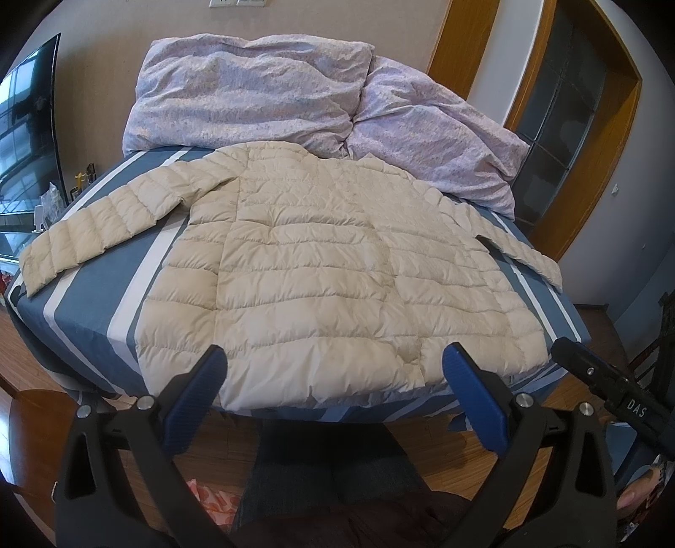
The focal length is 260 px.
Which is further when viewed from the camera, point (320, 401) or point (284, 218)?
point (284, 218)

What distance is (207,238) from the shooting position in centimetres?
28.4

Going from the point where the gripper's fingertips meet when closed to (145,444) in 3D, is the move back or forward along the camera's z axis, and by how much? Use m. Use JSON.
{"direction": "back", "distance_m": 0.086}

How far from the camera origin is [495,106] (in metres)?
0.64

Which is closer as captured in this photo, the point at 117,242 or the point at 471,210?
the point at 117,242

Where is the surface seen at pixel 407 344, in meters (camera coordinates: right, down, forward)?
(0.069, 0.068, 0.240)

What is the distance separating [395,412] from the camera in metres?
0.37

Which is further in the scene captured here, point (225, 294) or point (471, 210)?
point (471, 210)

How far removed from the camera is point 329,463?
0.35 metres

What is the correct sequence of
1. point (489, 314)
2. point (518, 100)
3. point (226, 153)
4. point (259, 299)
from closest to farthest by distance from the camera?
point (259, 299) → point (489, 314) → point (226, 153) → point (518, 100)

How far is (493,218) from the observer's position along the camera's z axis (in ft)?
2.18

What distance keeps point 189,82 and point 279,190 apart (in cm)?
43.8

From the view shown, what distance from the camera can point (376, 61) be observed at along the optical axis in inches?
20.78

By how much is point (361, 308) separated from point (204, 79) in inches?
25.76

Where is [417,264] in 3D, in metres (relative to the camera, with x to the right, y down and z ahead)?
(0.110, -0.015, 0.339)

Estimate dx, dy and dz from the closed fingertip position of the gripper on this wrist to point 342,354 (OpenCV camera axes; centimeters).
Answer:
(0.6, 3.1, 7.9)

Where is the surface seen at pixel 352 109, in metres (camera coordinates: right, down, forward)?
(0.044, -0.442, 0.593)

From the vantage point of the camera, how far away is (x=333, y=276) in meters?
0.27

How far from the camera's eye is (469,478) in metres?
0.69

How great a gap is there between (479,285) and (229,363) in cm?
35.7

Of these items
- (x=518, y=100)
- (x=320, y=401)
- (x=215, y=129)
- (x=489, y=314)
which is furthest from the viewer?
(x=518, y=100)

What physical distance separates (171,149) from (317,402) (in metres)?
0.67

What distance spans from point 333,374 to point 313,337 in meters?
0.04

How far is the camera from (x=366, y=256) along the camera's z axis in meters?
0.32

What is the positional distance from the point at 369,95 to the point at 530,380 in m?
0.73

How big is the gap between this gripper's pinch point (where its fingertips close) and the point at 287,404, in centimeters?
10.3

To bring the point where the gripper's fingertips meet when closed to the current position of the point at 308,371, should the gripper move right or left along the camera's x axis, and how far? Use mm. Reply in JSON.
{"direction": "left", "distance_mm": 22}
